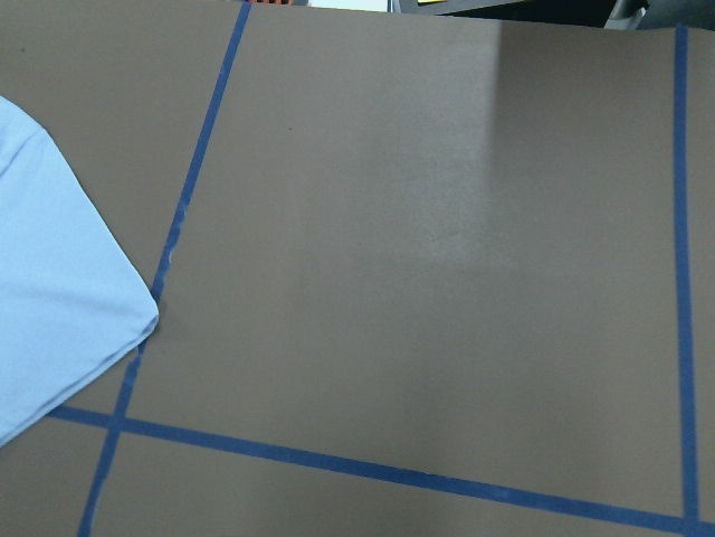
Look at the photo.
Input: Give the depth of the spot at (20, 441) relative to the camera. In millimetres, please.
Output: roughly 386 mm
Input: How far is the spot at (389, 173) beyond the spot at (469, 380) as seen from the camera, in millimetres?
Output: roughly 61 mm
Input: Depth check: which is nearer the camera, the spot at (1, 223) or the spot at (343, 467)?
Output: the spot at (343, 467)
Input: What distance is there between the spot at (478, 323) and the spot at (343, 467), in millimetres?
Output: roughly 142 mm
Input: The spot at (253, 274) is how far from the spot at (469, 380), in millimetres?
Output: roughly 186 mm
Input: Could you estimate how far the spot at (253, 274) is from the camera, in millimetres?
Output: roughly 415 mm
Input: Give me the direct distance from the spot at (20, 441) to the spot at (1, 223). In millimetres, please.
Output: roughly 190 mm
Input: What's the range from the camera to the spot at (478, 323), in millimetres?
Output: roughly 386 mm
